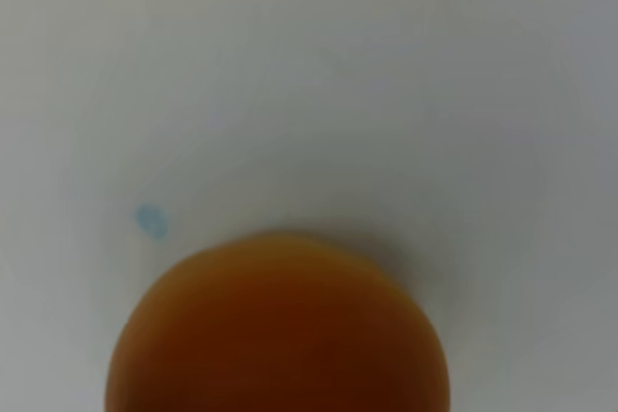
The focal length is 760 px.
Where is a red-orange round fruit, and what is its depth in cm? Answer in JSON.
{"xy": [276, 394], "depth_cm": 12.6}
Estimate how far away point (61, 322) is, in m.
0.169
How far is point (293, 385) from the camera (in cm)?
12.6
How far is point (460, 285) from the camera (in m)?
0.167
